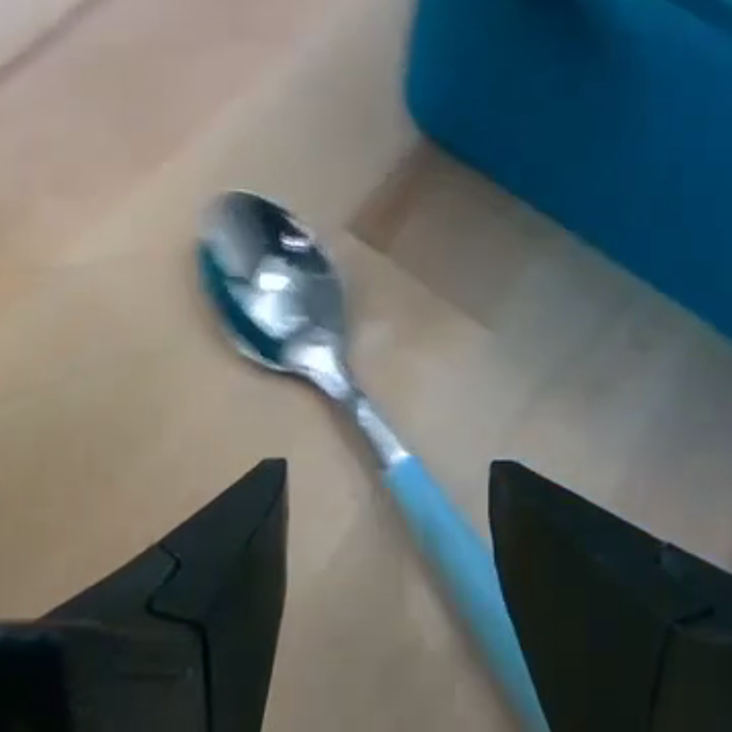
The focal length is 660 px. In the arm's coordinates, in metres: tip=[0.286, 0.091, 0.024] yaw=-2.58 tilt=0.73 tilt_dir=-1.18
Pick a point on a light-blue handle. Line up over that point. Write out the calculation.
Light-blue handle: pixel (454, 547)
Spot straight below the gripper: (356, 518)
Error right in the image ≈ 0.019 m
Error up in the image ≈ -0.007 m
Image right, in the arm's axes = (cos(yaw), sin(yaw)) = (cos(-2.58), sin(-2.58)) = (-0.846, -0.533)
Image up, in the arm's axes = (-sin(yaw), cos(yaw)) = (0.533, -0.846)
Move = error right × image right + error up × image up = 0.019 × (-0.846, -0.533) + (-0.007) × (0.533, -0.846) = (-0.020, -0.004) m
Goal = tip + move = (0.286, 0.091) + (-0.020, -0.004) = (0.266, 0.087) m
Distance to move = √((-0.020)² + (-0.004)²) = 0.02040 m
Lined up to begin with (within 0.02 m)? 0.02040 ≥ 0.02, so no
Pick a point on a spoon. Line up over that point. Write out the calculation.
Spoon: pixel (269, 273)
Spot straight below the gripper: (356, 518)
Error right in the image ≈ -0.021 m
Error up in the image ≈ 0.052 m
Image right, in the arm's axes = (cos(yaw), sin(yaw)) = (cos(-2.58), sin(-2.58)) = (-0.846, -0.533)
Image up, in the arm's axes = (-sin(yaw), cos(yaw)) = (0.533, -0.846)
Move = error right × image right + error up × image up = -0.021 × (-0.846, -0.533) + 0.052 × (0.533, -0.846) = (0.045, -0.033) m
Goal = tip + move = (0.286, 0.091) + (0.045, -0.033) = (0.331, 0.058) m
Distance to move = √(0.045² + (-0.033)²) = 0.056 m
Lined up to begin with (within 0.02 m)? 0.056 ≥ 0.02, so no
